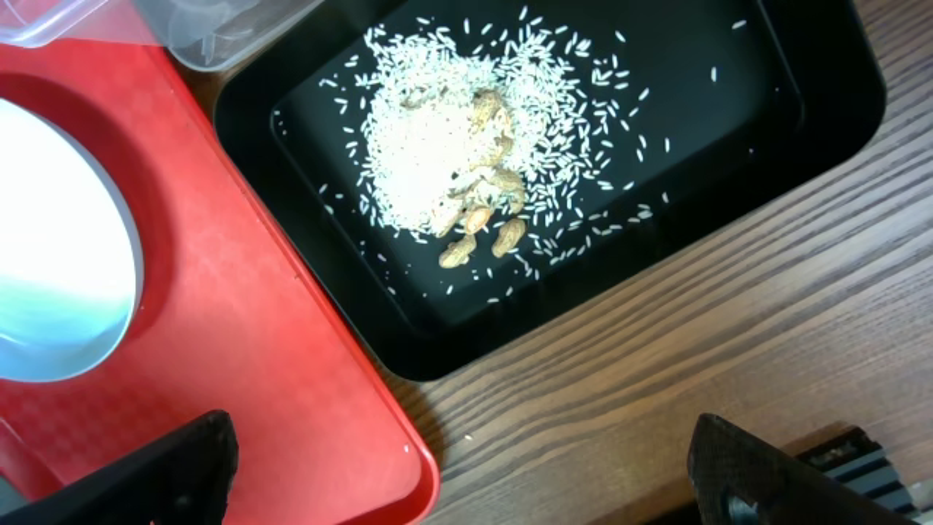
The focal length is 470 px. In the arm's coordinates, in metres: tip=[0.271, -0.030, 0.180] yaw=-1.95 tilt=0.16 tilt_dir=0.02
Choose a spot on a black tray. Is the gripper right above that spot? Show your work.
Black tray: pixel (763, 129)
Where the gripper would land: (483, 231)
Error right in the picture ≈ 0.146 m
Error up in the picture ≈ 0.059 m
Picture right, in the arm's axes = (cos(yaw), sin(yaw)) = (cos(-1.95), sin(-1.95)) = (-0.370, -0.929)
Picture up, in the arm's axes = (-sin(yaw), cos(yaw)) = (0.929, -0.370)
Move = error right × picture right + error up × picture up = 0.146 × (-0.370, -0.929) + 0.059 × (0.929, -0.370) = (0.001, -0.157) m
New position = tip + move = (0.271, -0.030) + (0.001, -0.157) = (0.272, -0.187) m
Distance to move = √(0.001² + (-0.157)²) = 0.157 m
Lined up (within 0.02 m)? 0.157 ≥ 0.02, so no
